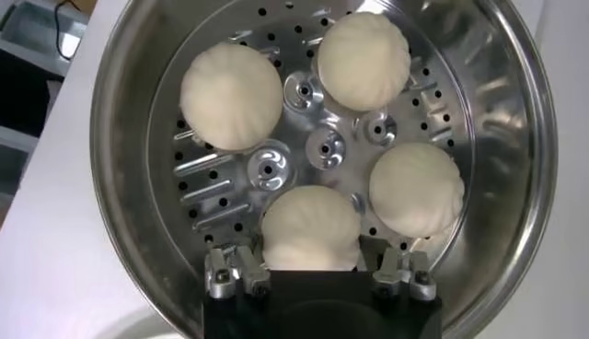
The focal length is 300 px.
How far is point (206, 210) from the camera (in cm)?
23.6
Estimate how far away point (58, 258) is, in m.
0.347
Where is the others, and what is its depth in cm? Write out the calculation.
Location: (231, 96)
Edge pixels: (230, 43), (230, 150)
Apparent size = 150 - 43 = 107 px
Real size ≈ 7.5 cm
Distance = focal length × real size / apparent size = 300 × 7.5 / 107 = 21.0 cm
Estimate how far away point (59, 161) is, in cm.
35.3
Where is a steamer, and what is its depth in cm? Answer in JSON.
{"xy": [120, 111], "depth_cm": 17.5}
